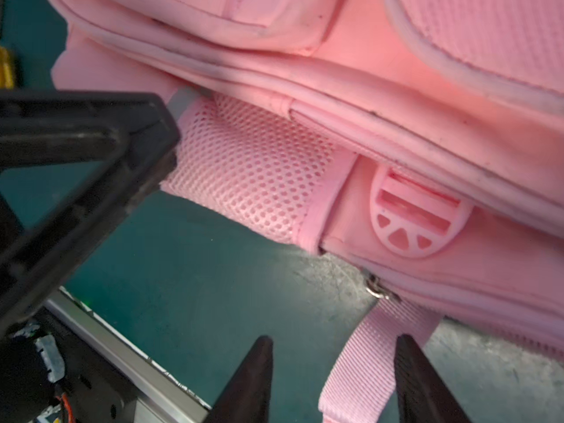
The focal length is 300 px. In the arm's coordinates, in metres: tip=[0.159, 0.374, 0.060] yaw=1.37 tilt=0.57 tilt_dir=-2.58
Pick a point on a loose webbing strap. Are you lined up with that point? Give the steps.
Loose webbing strap: pixel (367, 378)
Going straight down, the gripper lands at: (370, 321)
Error right in the picture ≈ 0.001 m
Error up in the picture ≈ -0.019 m
Picture right, in the arm's axes = (cos(yaw), sin(yaw)) = (cos(1.37), sin(1.37)) = (0.199, 0.980)
Picture up, in the arm's axes = (-sin(yaw), cos(yaw)) = (-0.980, 0.199)
Move = error right × picture right + error up × picture up = 0.001 × (0.199, 0.980) + (-0.019) × (-0.980, 0.199) = (0.019, -0.003) m
New position = tip + move = (0.159, 0.374) + (0.019, -0.003) = (0.178, 0.371) m
Length of the move = √(0.019² + (-0.003)²) = 0.019 m
Lined up (within 0.02 m)? 0.019 < 0.02, so yes
